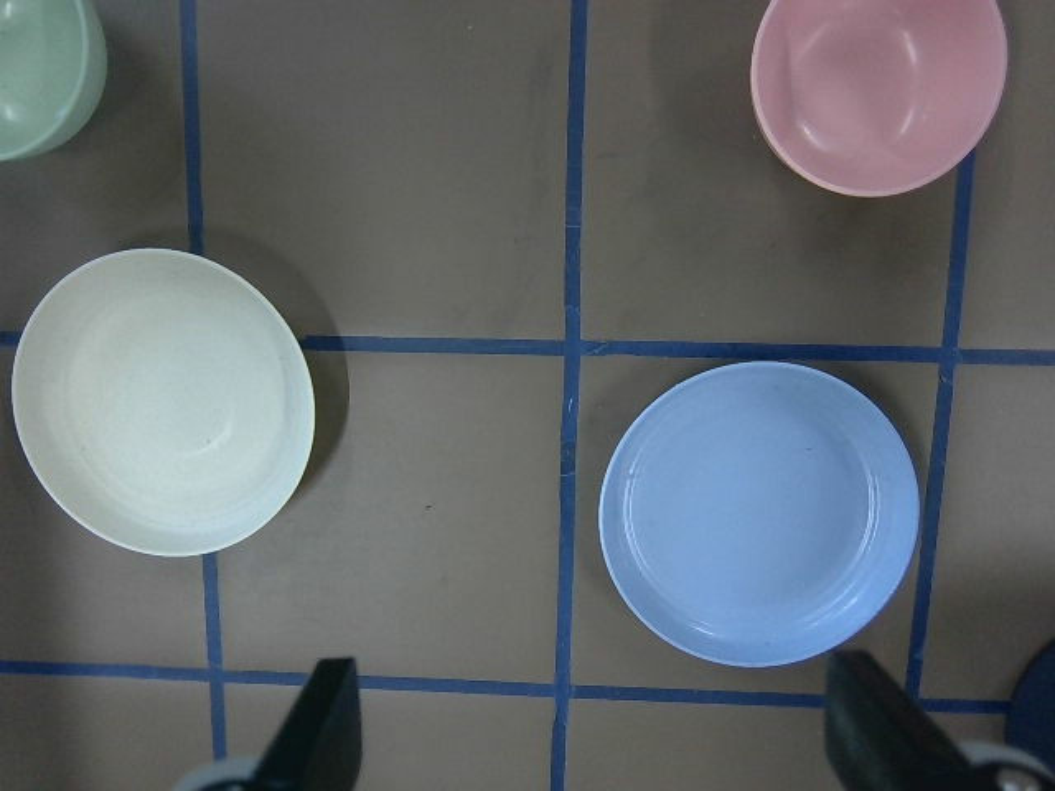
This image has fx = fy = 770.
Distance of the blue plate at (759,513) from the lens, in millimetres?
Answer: 505 millimetres
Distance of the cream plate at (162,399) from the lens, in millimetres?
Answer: 508 millimetres
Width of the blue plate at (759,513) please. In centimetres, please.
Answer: 20.0 centimetres
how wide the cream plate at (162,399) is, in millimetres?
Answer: 198 millimetres
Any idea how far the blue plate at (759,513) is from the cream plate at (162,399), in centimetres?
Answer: 40.1 centimetres
